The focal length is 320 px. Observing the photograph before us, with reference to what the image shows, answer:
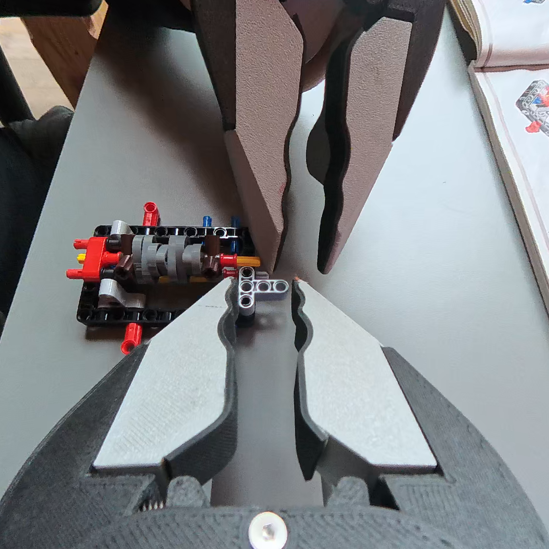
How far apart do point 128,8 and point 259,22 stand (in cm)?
21.1

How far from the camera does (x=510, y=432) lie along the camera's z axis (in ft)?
0.455

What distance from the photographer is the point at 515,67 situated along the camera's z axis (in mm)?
241

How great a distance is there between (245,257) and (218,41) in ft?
0.261

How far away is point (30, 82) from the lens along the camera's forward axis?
131.8 centimetres

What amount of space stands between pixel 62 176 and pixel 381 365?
22.1 centimetres

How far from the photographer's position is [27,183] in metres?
0.282

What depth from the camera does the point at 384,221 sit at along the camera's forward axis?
192 millimetres

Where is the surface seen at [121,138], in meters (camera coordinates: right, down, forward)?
(-0.101, -0.086, 0.223)

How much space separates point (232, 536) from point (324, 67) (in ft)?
0.627

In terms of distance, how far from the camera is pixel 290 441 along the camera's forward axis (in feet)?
0.451

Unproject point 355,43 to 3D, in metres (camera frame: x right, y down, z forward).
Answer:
(0.030, -0.083, 0.132)

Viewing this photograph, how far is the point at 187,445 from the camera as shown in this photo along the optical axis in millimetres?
62

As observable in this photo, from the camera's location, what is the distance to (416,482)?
5.7cm

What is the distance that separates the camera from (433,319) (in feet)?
0.538

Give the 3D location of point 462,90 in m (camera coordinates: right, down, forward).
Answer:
(0.128, -0.120, 0.239)
